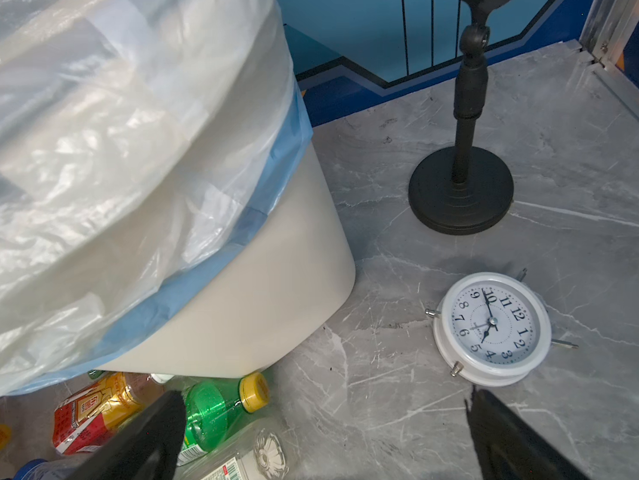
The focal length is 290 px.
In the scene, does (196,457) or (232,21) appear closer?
(232,21)

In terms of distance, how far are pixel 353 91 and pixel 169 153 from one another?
1.440 feet

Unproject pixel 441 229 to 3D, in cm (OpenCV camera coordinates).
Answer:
(13.9, -1.1, 32.9)

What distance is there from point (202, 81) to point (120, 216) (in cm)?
4.4

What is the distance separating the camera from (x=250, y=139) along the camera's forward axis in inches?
4.93

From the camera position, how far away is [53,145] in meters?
0.074

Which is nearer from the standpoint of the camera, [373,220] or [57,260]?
[57,260]

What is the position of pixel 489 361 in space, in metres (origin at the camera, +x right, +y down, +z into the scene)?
(0.138, 0.092, 0.232)

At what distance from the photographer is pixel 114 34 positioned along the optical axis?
0.072m

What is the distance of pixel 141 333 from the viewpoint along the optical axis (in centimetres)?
14.7

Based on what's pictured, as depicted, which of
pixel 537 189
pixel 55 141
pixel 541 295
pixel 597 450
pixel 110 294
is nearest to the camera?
pixel 55 141

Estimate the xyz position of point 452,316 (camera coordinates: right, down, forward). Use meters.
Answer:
(0.114, 0.061, 0.246)

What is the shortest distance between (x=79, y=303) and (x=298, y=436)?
254mm

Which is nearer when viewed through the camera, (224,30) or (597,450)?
(224,30)

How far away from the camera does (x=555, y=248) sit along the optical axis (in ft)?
0.942

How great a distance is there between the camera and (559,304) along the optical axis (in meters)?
0.266

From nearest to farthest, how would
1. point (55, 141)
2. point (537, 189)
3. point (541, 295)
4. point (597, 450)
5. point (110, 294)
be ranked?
point (55, 141) → point (110, 294) → point (597, 450) → point (541, 295) → point (537, 189)

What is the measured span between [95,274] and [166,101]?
0.063 meters

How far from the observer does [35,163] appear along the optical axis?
7.5cm

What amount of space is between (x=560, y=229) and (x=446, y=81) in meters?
0.264

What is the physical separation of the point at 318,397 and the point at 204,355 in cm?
13.4

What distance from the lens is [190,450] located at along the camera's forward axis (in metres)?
0.271

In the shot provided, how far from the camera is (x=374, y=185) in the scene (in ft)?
1.296
